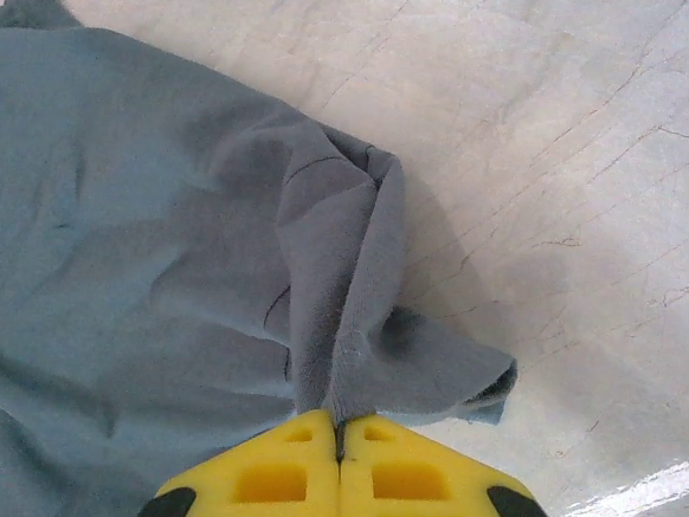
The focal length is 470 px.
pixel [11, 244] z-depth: 0.352 metres
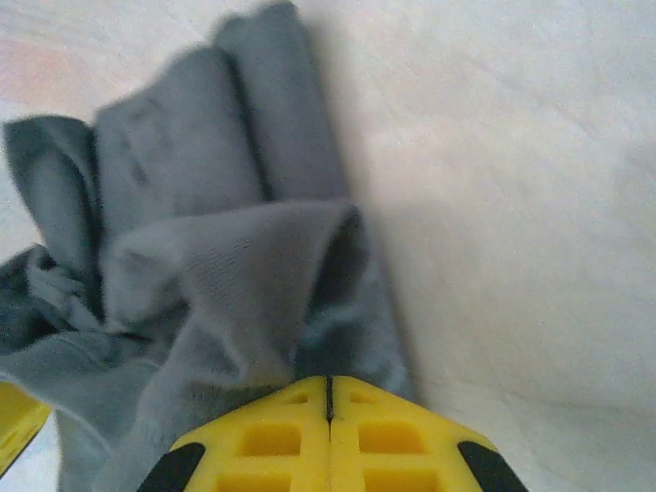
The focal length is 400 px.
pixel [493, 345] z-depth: 0.096 metres
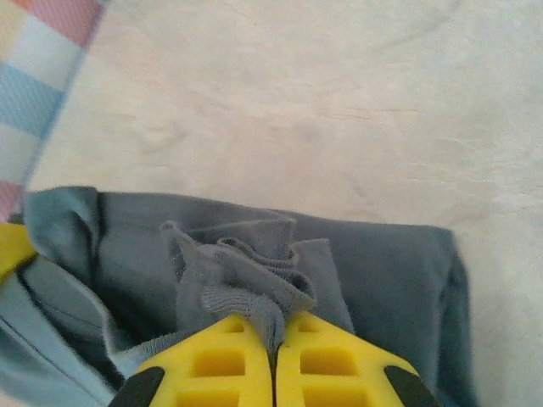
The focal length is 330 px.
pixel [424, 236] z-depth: 0.174 metres
